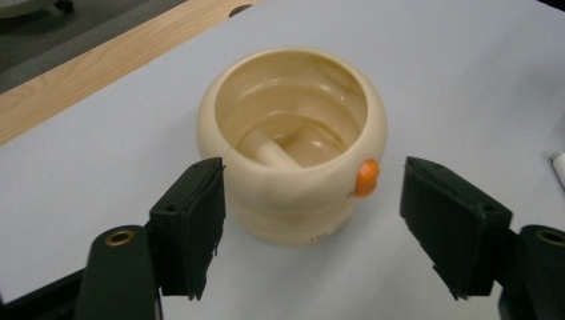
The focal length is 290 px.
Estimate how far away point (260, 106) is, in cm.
20.0
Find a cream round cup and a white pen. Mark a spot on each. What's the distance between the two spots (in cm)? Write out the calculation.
Cream round cup: pixel (291, 126), depth ≈ 22.5 cm
White pen: pixel (557, 158), depth ≈ 23.8 cm
Offset across the image ≈ 22.3 cm
Depth offset = 23.8 − 22.5 = 1.3 cm
Straight-line distance = √(offset across the image² + depth offset²) = √(22.3² + 1.3²) = 22.3 cm
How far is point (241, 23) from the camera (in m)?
0.337
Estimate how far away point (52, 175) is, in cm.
24.2
